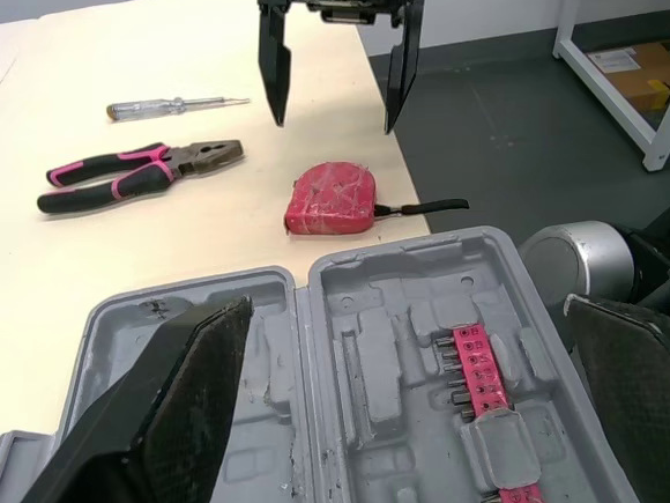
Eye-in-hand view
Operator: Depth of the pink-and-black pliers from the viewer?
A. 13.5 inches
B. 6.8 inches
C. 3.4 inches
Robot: A
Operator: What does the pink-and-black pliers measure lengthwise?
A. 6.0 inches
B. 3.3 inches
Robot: A
